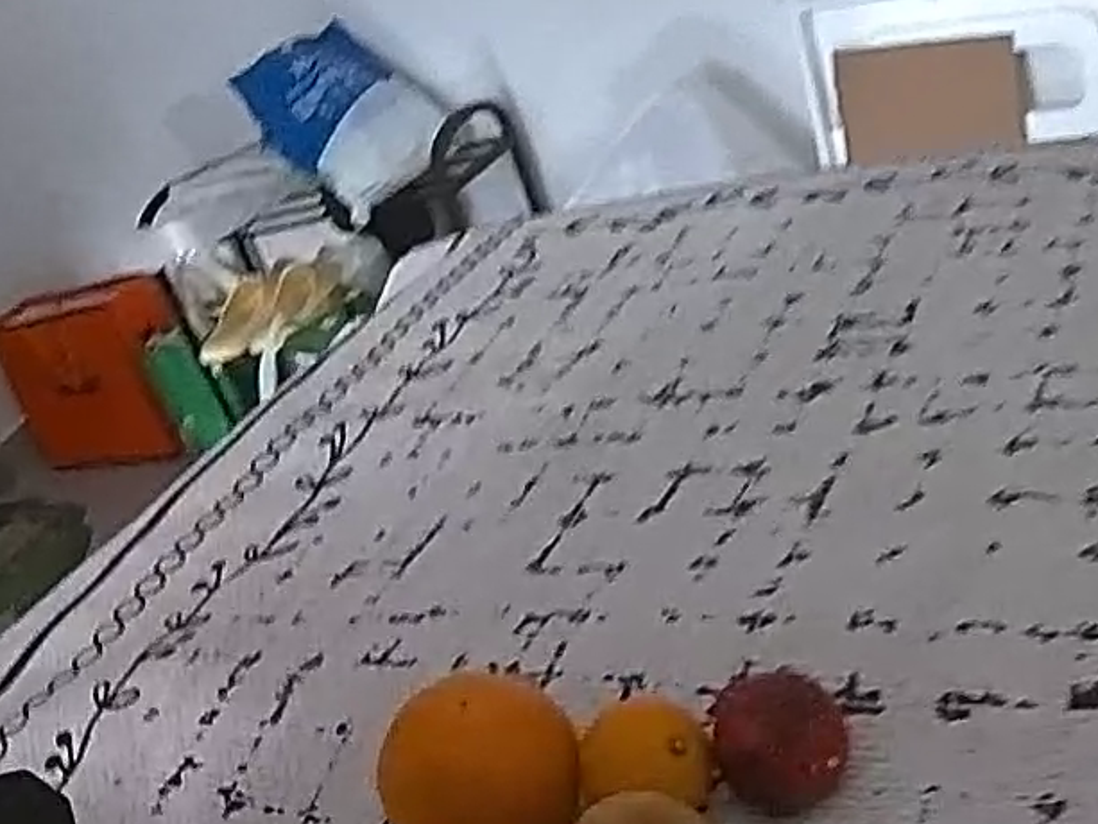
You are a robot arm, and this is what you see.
1. If the wrist camera were aimed at the red fruit at column 778, row 728, which way should it pan to aim at the large orange at column 479, row 751, right or left?
Left.
2. To tow the red fruit at column 778, row 728 farther from the large orange at column 479, row 751, which way should the robot drag it, right or left?
Right.
